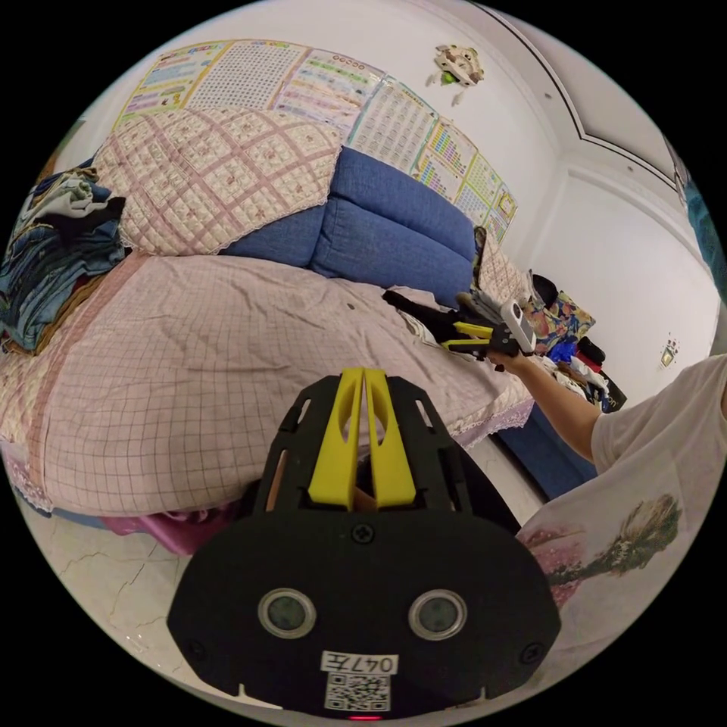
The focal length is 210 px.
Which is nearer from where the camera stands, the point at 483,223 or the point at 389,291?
the point at 389,291

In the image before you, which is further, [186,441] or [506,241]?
[506,241]

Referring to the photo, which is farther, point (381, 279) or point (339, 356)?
point (381, 279)

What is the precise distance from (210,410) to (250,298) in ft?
1.493

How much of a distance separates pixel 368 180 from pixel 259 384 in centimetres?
134.7

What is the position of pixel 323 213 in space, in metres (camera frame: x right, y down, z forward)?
(-0.246, -0.879, 0.992)

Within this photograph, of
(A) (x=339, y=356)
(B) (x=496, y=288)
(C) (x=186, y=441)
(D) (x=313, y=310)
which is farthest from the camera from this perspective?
(B) (x=496, y=288)

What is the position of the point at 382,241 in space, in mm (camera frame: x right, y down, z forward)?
(88, -790, 1160)

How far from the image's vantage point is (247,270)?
2.483 ft

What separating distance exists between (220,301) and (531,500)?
268.0 centimetres

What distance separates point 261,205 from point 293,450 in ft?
3.730

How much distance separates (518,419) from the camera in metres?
1.354

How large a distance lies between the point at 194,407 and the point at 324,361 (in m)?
0.322

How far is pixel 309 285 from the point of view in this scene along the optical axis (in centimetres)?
90.2

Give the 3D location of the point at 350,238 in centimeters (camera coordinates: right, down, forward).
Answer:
(-9.8, -75.2, 107.3)

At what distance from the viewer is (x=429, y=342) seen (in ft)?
2.939

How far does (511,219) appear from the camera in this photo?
7.518 feet

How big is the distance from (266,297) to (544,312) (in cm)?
340.9

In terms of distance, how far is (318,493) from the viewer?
0.061 m

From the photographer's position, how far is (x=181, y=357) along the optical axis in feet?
1.130

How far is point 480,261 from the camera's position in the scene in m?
1.842

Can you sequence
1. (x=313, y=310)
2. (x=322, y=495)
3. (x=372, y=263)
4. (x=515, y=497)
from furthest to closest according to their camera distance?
(x=515, y=497) → (x=372, y=263) → (x=313, y=310) → (x=322, y=495)

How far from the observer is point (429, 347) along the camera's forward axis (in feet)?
2.874
